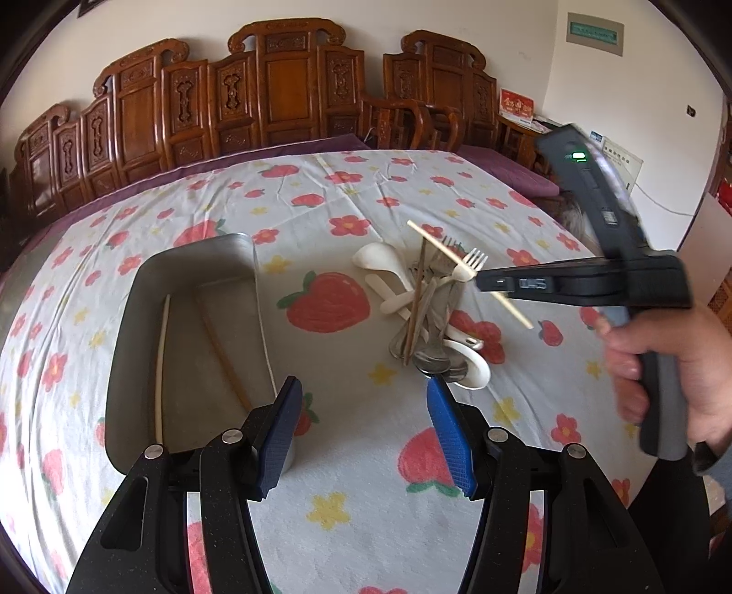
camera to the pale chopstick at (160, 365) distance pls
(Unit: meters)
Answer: 0.193 m
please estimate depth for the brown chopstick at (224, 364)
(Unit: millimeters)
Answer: 207 mm
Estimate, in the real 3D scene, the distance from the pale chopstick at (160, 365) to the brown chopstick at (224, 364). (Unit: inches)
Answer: 2.5 in
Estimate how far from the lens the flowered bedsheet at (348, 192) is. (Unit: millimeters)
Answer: 431 mm
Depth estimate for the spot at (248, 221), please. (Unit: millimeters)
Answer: 357 mm
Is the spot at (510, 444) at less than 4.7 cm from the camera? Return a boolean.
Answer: false
